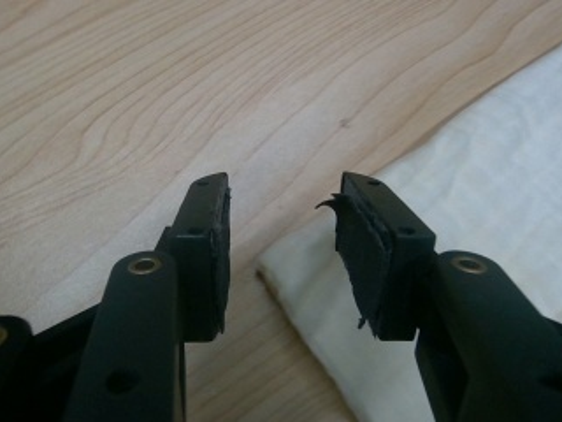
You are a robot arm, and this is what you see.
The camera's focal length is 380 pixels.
what depth is point 554,37 at
Report lengths in millimetres. Digits only.
164

How far from the camera would you say point 441,259 is? Report lengths in millimetres. Digits only.
75

Which is closest to the camera between point 408,273 and point 14,243?
point 408,273

What is the distance between the camera and point 450,247? Report lengths in millimetres. Digits only.
125

Estimate depth: point 106,173. Report lengths in millimetres. Digits only.
126

What distance is point 438,65 from the camera at? Report lengths in millimetres. Digits only.
154

I'd like to know the distance between point 450,247 and point 106,173. Report lengths in millimetres. Digits only.
116

